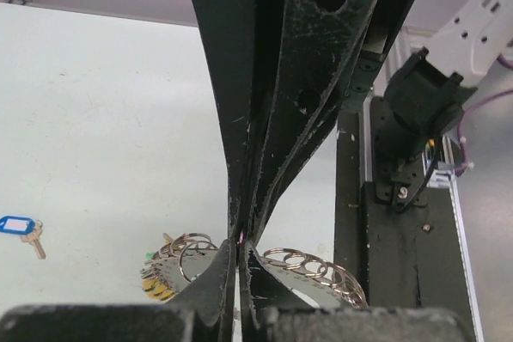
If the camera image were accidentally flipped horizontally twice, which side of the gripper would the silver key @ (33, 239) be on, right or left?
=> left
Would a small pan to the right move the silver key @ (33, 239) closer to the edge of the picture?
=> yes
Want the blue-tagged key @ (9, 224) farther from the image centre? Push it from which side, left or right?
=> right
